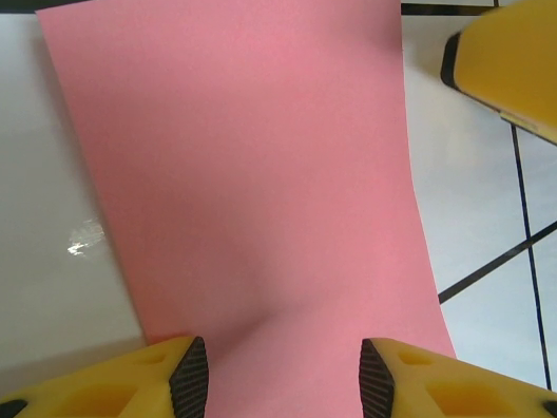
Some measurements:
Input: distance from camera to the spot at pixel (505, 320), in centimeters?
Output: 17.3 centimeters
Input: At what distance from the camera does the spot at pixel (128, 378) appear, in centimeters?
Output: 7.1 centimeters
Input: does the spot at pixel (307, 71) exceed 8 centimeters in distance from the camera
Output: yes
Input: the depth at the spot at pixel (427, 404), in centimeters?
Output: 6.3 centimeters
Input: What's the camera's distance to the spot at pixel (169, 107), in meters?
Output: 0.093 meters
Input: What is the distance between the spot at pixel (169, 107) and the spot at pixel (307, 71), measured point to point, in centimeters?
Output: 4.2 centimeters
